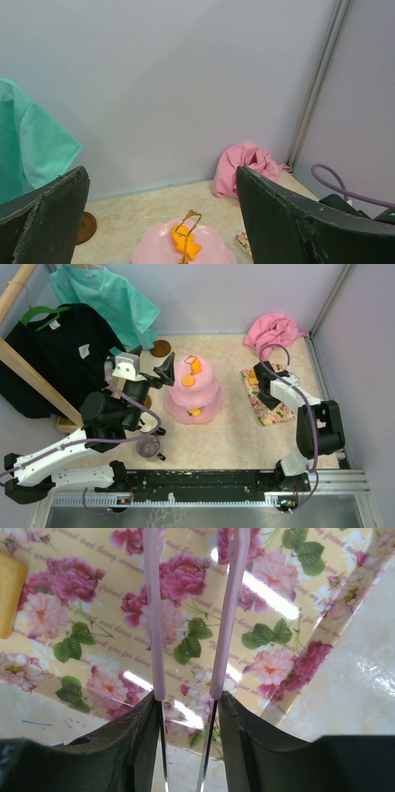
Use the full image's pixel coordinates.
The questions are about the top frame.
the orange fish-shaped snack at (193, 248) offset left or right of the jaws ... 0.049 m to the right.
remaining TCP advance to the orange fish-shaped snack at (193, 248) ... 0.045 m.
